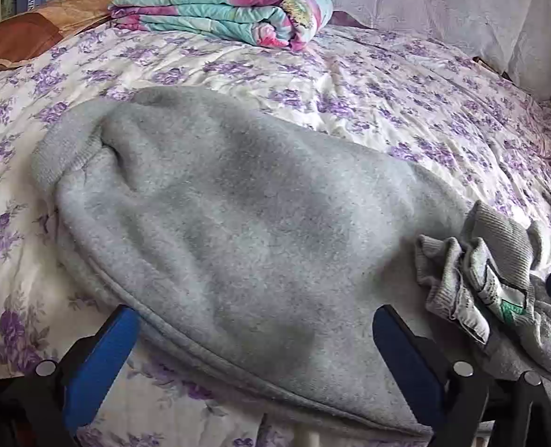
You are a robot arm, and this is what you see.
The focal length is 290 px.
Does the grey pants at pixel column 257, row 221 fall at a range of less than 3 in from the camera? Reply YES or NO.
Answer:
NO
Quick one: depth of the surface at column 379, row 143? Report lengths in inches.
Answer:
roughly 12.5 in
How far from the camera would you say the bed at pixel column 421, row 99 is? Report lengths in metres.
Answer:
roughly 0.502 m
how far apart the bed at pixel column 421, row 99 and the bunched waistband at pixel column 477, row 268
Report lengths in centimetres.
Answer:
roughly 49.1 cm
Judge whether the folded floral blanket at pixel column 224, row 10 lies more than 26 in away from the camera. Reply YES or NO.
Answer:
NO
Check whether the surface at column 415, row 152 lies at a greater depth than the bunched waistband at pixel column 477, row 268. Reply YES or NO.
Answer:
YES
